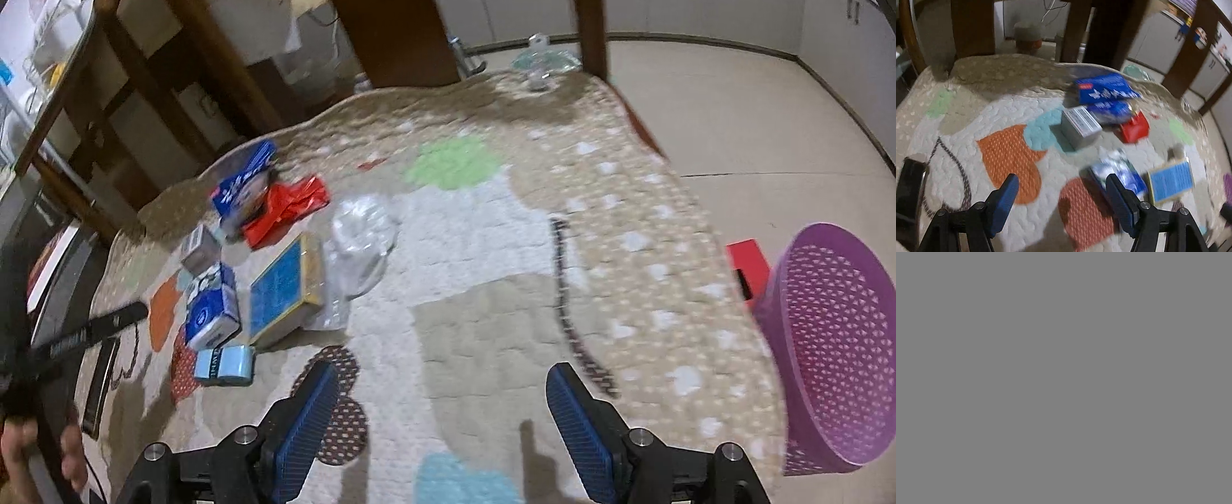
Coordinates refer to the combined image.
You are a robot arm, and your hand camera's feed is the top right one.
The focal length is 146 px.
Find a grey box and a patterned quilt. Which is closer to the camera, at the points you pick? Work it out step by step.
Grey box: at (1080, 124), depth ≈ 18.1 cm
Patterned quilt: at (1007, 112), depth ≈ 22.9 cm
Comparison: 18.1 < 22.9
Closer to the camera: grey box
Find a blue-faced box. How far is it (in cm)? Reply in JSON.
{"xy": [1171, 181], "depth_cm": 16.7}
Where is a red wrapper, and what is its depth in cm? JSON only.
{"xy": [1134, 128], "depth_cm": 21.6}
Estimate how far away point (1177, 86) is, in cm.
26.4
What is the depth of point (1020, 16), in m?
1.007
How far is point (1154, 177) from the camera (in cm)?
17.7
